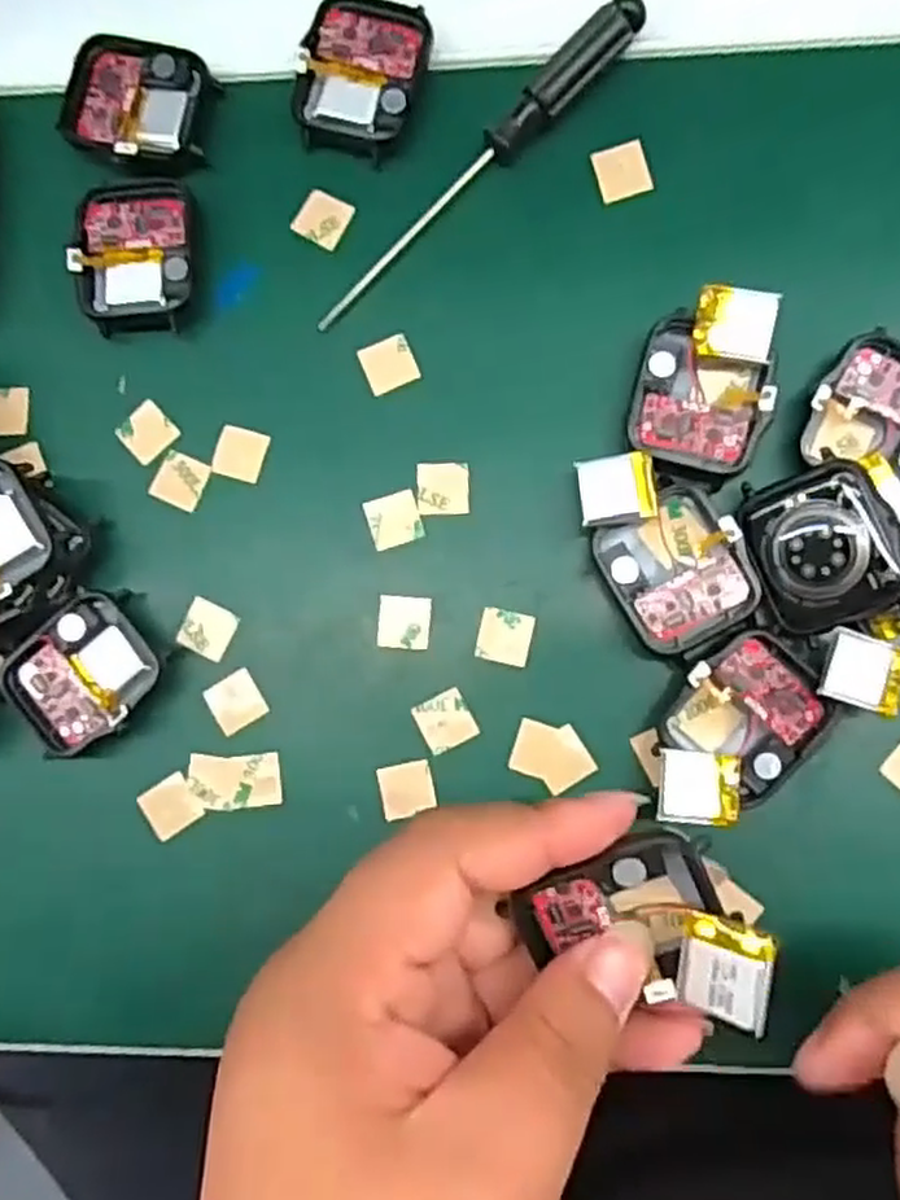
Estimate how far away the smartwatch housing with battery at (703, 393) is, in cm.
25.9
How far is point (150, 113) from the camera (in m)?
0.280
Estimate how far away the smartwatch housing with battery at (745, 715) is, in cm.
25.0
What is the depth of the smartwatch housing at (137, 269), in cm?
28.2
